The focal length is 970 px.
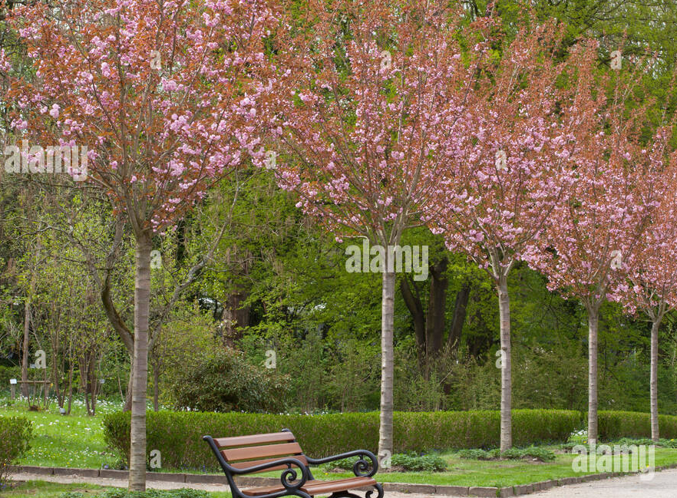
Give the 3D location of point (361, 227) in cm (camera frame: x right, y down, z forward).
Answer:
(42, -38, 1726)

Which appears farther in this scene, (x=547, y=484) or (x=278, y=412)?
(x=278, y=412)

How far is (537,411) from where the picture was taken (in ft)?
72.4

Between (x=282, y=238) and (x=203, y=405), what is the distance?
31.8ft

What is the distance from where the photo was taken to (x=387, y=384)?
1560cm

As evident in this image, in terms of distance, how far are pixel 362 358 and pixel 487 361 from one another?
183 inches

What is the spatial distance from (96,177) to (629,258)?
14088 millimetres

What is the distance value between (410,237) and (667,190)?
7.16 m

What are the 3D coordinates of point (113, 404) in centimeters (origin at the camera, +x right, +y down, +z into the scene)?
(-715, 496, 3089)

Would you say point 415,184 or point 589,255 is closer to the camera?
point 415,184

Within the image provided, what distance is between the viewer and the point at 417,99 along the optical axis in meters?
16.0

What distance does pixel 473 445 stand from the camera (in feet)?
66.8

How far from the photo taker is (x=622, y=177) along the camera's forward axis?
2110 cm

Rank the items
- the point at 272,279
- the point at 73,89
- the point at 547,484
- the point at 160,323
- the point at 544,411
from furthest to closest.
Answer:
the point at 272,279 > the point at 544,411 > the point at 160,323 > the point at 547,484 > the point at 73,89

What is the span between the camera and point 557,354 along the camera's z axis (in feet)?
99.1

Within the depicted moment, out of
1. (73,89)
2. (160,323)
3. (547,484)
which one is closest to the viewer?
(73,89)

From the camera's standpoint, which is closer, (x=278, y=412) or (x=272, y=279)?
(x=278, y=412)

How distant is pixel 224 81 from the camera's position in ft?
37.9

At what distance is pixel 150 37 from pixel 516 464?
9793mm

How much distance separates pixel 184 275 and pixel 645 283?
39.1 feet

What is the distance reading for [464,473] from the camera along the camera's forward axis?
48.3 feet

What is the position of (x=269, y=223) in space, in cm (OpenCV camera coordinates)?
(-189, -69, 2683)

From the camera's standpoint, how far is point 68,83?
1126 cm
